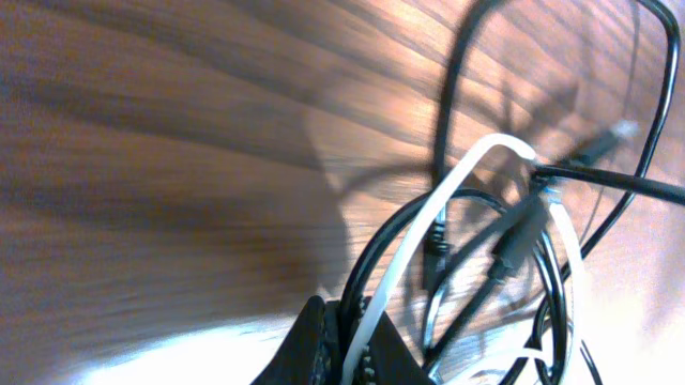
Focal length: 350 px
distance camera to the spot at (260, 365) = 9.8 cm
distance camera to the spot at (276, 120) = 8.0 cm
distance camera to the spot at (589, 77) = 15.2 cm
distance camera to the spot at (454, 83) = 10.8 cm
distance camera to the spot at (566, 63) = 13.9 cm
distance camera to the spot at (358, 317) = 8.9 cm
